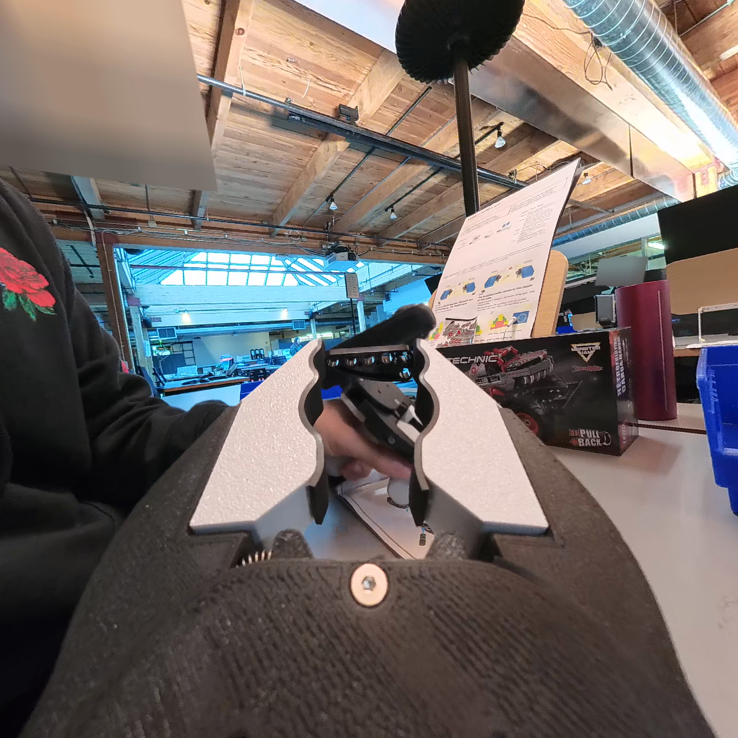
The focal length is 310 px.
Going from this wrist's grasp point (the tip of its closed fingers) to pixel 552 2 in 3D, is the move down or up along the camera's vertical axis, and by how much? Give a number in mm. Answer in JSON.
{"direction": "up", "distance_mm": 2355}

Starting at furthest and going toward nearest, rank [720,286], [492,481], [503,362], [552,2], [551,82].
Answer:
[551,82], [552,2], [720,286], [503,362], [492,481]

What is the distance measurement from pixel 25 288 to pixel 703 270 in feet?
6.265

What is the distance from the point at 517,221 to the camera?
2.155 ft

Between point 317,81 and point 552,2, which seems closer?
point 552,2

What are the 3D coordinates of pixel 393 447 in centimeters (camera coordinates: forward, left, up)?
(24.7, -1.9, -6.2)

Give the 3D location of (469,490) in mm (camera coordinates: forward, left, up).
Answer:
(68, -22, -27)

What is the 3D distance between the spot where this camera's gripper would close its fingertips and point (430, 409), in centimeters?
6.5

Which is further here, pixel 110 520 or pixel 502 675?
pixel 110 520

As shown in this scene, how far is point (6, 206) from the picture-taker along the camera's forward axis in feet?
0.864

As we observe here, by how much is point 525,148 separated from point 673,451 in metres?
5.235

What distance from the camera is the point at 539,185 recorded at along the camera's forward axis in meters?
0.667

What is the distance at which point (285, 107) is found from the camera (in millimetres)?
2616

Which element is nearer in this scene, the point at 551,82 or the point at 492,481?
the point at 492,481

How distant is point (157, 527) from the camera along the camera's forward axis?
2.40 inches

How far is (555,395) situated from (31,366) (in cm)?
51.8

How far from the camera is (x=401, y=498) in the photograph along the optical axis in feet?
0.887

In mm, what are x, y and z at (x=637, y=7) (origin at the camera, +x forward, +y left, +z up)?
(1847, -1599, 2159)

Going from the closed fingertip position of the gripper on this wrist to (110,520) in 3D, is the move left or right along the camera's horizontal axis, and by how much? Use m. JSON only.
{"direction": "left", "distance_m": 0.242}

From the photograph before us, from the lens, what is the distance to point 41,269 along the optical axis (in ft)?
0.911

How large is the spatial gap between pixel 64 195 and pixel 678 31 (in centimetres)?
685.4

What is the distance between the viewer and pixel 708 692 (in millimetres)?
122

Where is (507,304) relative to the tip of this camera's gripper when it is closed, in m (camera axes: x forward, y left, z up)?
(0.436, -0.263, 0.108)

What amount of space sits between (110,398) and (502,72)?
9.480 ft

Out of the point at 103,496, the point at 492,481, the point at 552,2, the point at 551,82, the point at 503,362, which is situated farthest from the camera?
the point at 551,82

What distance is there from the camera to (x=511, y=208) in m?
0.700

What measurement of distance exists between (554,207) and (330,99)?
141.21 inches
